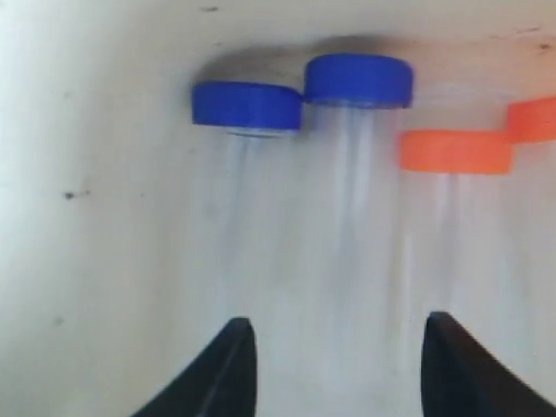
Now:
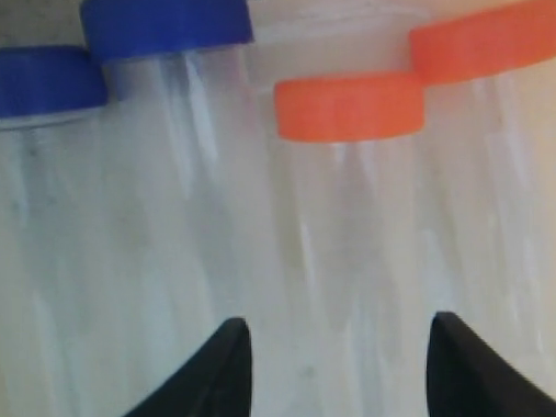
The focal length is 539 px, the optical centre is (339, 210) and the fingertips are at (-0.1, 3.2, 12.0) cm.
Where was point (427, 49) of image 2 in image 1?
[519, 118]
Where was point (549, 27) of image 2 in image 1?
out of view
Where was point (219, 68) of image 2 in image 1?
[383, 122]
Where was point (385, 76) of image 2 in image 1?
[484, 133]
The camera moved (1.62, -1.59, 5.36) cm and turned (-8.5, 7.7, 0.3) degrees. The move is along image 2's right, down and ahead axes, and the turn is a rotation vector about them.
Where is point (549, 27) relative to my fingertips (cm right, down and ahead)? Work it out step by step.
Match in image 1: out of view, so can't triangulate
Depth by eye ≈ 13.6 cm
Right of the camera = (x - centre x) × depth / focal length = (549 - 339) × 13.6 / 539 = 5.3 cm
Down from the camera = (y - centre y) × depth / focal length = (27 - 210) × 13.6 / 539 = -4.6 cm
Offset = (right, down, depth) - fingertips = (5.3, -4.6, 13.6) - (-0.1, 3.2, 12.0) = (5.4, -7.8, 1.6) cm
Would closing now pinch that exact spot? no
